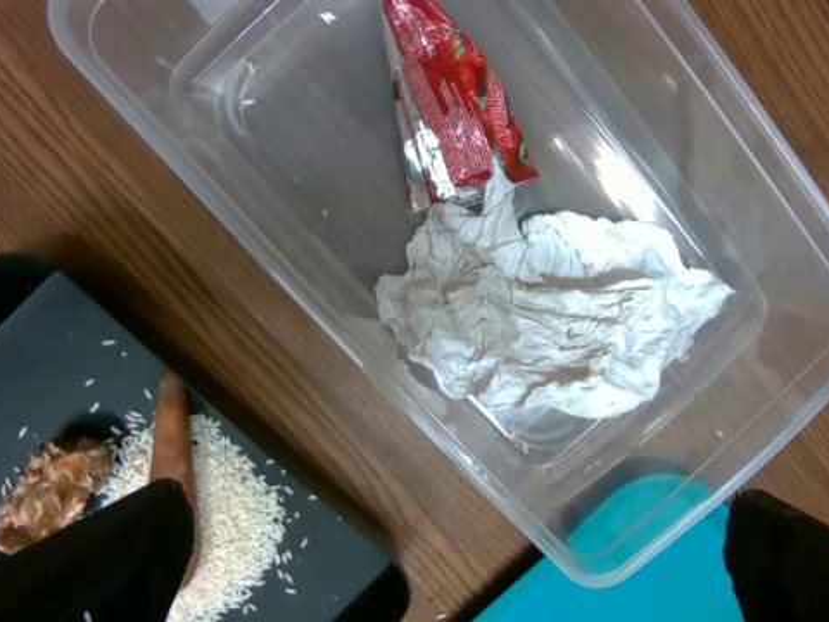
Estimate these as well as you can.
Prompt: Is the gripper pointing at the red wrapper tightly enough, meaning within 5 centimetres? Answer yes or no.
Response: yes

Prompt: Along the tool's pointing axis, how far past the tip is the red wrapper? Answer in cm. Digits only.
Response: 21.2

